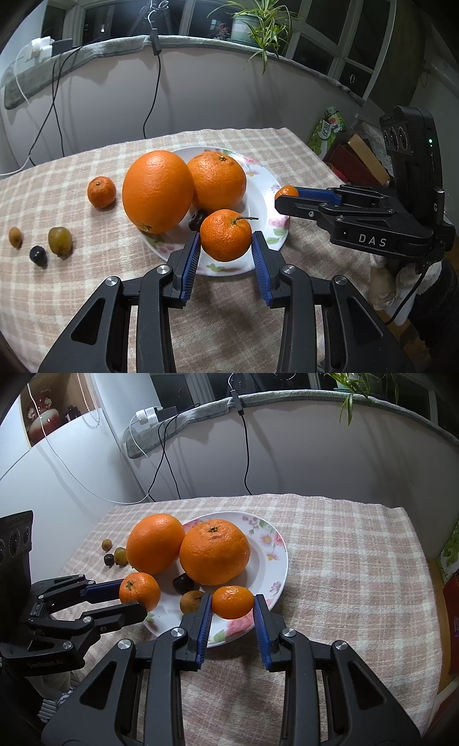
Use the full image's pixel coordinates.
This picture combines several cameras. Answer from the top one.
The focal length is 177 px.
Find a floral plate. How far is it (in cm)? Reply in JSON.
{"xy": [267, 198], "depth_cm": 21.7}
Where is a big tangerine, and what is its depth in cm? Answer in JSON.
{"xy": [218, 182], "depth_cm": 16.9}
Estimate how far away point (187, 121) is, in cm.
46.5
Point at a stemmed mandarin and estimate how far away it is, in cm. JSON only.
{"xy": [225, 235], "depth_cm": 10.5}
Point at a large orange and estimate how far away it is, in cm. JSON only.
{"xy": [158, 190], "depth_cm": 12.2}
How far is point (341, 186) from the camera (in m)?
0.17
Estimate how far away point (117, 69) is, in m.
0.27
